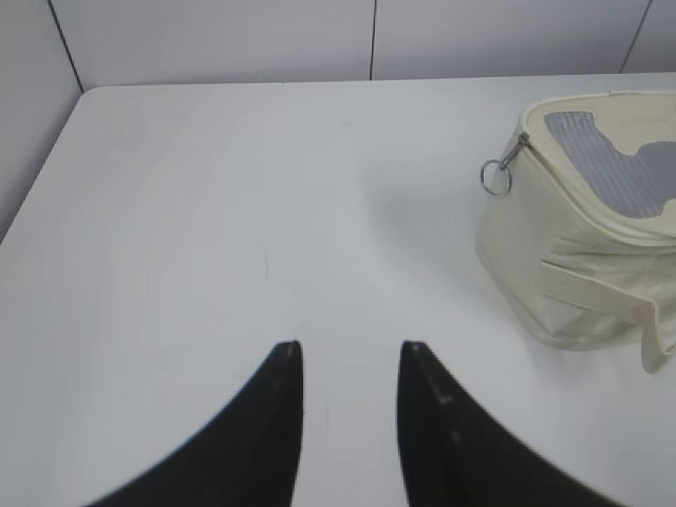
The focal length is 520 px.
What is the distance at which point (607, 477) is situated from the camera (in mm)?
347

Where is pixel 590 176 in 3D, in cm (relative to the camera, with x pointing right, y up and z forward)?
(16.7, 3.9, 34.7)

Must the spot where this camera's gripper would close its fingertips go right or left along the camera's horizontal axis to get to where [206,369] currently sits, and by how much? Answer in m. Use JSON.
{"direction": "left", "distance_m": 0.103}

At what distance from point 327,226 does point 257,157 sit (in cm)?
13.4

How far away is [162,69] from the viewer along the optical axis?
68.1 centimetres

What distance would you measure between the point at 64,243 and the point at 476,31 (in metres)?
0.565

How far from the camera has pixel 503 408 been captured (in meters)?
0.379

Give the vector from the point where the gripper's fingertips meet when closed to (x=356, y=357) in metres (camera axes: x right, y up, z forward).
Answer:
(0.012, -0.063, 0.285)

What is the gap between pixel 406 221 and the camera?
513mm

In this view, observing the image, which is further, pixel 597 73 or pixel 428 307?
pixel 597 73

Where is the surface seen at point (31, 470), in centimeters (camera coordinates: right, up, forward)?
(-20.2, -15.4, 34.4)

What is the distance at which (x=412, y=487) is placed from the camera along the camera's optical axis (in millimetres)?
102

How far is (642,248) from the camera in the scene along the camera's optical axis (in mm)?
325

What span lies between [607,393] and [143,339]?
0.357 m

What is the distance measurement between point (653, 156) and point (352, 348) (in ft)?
0.841

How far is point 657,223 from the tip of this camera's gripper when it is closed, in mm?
280

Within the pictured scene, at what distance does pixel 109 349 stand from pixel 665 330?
0.444 meters

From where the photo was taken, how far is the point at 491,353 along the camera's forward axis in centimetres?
41.1

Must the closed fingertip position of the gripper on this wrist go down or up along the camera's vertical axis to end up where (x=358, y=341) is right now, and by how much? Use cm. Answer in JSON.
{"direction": "down", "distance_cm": 5.3}

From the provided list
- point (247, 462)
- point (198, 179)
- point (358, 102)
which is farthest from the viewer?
point (358, 102)

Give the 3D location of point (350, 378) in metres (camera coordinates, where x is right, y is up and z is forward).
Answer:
(0.009, -0.108, 0.393)

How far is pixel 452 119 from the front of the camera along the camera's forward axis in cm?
63.7

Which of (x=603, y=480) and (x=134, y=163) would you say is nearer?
(x=603, y=480)

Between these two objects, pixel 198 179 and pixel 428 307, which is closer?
pixel 428 307

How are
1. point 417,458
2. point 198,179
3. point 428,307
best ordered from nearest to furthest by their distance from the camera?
point 417,458, point 428,307, point 198,179

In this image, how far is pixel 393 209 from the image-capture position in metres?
0.524

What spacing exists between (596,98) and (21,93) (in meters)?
0.553
